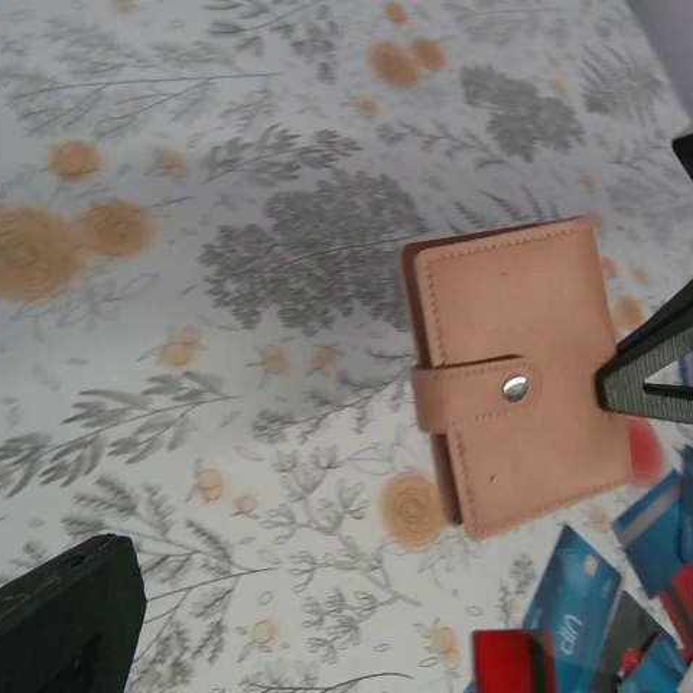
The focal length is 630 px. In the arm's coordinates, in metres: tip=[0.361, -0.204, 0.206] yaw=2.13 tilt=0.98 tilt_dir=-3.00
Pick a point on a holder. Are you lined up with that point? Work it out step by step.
Holder: at (516, 376)
Where the gripper would land if lowered straight down: (168, 606)
Error right in the picture ≈ 0.084 m
Error up in the picture ≈ 0.074 m
Picture right, in the arm's axes = (cos(yaw), sin(yaw)) = (cos(2.13), sin(2.13)) = (-0.531, 0.848)
Picture up, in the arm's axes = (-sin(yaw), cos(yaw)) = (-0.848, -0.531)
Move = error right × picture right + error up × picture up = 0.084 × (-0.531, 0.848) + 0.074 × (-0.848, -0.531) = (-0.107, 0.032) m
Goal = tip + move = (0.361, -0.204) + (-0.107, 0.032) = (0.254, -0.172) m
Distance to move = √((-0.107)² + 0.032²) = 0.112 m
Lined up (within 0.02 m)? 0.112 ≥ 0.02, so no
